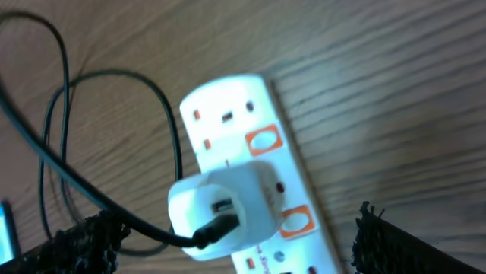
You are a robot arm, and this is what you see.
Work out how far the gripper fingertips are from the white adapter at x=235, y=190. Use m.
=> 0.036 m.
